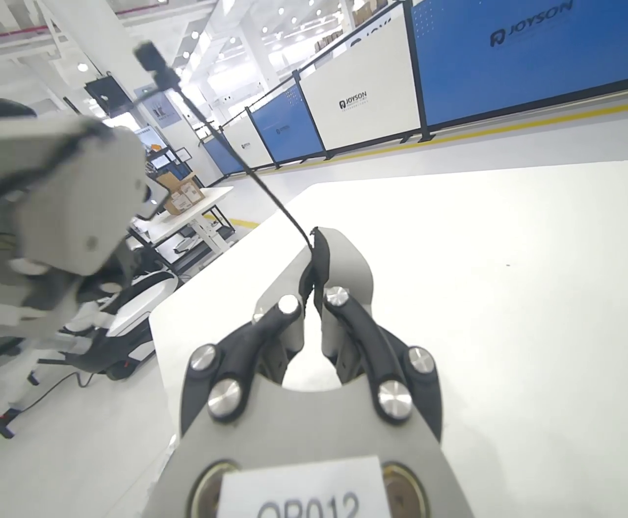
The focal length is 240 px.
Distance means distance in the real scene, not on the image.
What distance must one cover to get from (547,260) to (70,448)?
2308mm

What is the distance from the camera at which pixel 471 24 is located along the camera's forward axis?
1577 millimetres

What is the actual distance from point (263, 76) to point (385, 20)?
4001 mm

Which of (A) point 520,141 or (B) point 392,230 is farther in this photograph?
(A) point 520,141

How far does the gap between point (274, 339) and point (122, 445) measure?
1.749 metres

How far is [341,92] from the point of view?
2.498 meters

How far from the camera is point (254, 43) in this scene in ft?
15.200

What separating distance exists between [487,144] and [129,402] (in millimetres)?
2945

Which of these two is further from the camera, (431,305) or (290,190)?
(290,190)

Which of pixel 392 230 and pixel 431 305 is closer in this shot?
pixel 431 305

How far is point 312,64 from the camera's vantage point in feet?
8.240

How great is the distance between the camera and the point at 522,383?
16.7 cm

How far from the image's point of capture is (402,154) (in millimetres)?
2150

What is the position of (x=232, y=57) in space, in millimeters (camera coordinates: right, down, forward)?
(-1901, -4277, 4907)

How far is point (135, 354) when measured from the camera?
1.489 meters

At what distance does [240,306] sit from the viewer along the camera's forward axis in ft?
1.294

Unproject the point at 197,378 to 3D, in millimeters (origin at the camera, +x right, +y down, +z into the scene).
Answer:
(-36, 39, 65)
